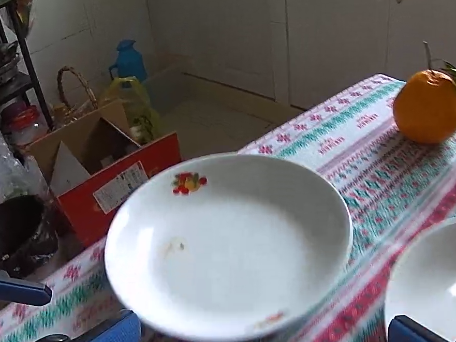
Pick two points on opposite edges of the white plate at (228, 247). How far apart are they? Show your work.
Physical size ~ 17.4 cm
Edges: (105, 248), (350, 248)
Apparent size = 350 - 105 = 245 px
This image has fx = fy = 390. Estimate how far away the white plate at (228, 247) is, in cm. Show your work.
Depth = focal length * physical size / apparent size = 390 * 17.4 / 245 = 27.7 cm
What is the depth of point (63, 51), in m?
1.393
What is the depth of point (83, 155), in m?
1.005
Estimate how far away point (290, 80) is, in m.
1.335
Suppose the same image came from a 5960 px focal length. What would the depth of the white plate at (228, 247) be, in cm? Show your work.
Depth = focal length * physical size / apparent size = 5960 * 17.4 / 245 = 423.3 cm
